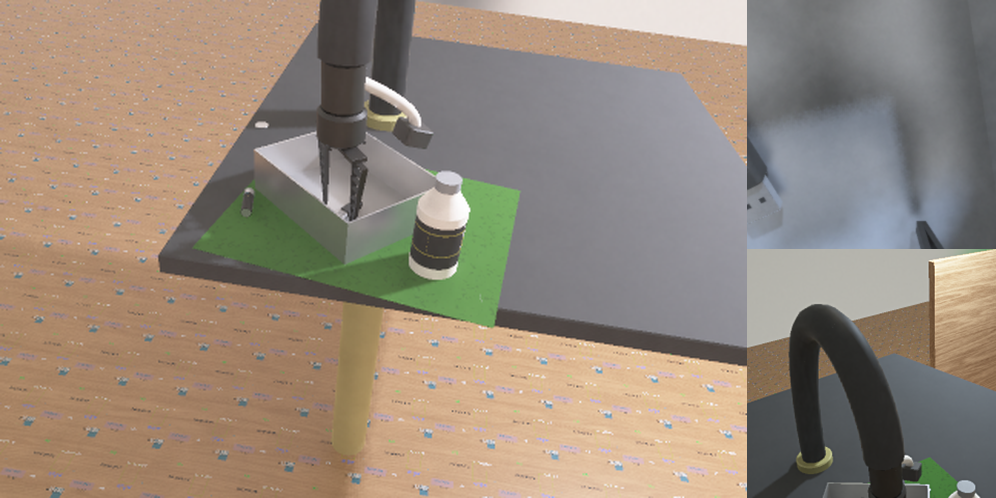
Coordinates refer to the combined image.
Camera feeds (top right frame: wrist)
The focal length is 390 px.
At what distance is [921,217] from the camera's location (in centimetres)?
13.9

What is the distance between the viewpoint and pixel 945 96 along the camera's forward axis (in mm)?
123

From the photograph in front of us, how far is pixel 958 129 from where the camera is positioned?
0.128 metres

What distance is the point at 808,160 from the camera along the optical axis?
5.05 inches

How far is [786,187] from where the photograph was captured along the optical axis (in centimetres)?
13.1

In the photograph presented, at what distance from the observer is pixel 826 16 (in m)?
0.111

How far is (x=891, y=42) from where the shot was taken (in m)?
0.115

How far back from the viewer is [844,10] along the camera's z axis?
0.110 meters
